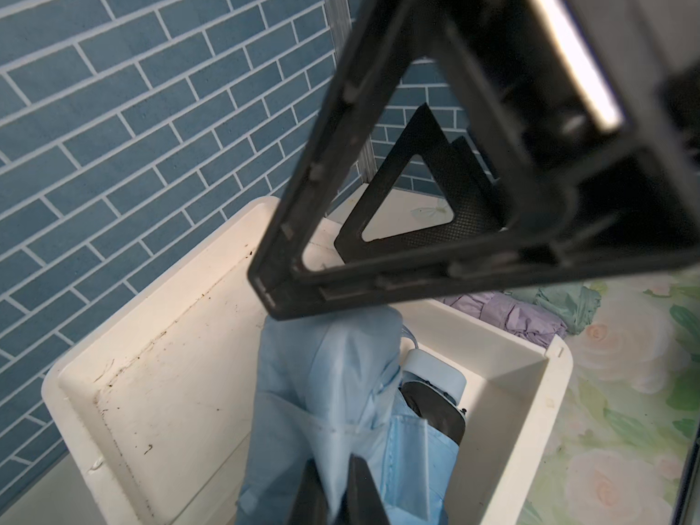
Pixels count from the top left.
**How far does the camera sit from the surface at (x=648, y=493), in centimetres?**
That's 31.6 cm.

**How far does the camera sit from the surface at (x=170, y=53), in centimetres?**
That's 49.2 cm.

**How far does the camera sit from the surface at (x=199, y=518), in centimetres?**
That's 16.8 cm.

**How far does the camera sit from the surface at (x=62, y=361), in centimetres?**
That's 24.9 cm.

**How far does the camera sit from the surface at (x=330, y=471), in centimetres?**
That's 7.9 cm.

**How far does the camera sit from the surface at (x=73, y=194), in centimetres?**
That's 44.5 cm.

